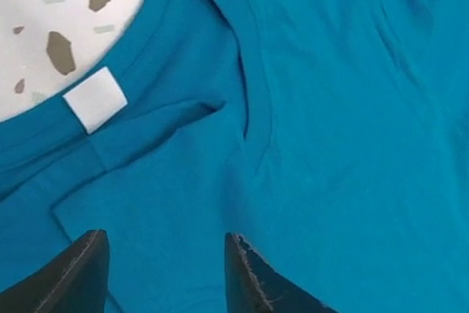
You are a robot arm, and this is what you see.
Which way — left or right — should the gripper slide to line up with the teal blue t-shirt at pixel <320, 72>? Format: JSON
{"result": "right"}
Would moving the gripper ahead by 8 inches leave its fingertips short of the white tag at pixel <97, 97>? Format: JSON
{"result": false}
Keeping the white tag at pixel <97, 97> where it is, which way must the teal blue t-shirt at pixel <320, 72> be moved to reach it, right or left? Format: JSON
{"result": "left"}
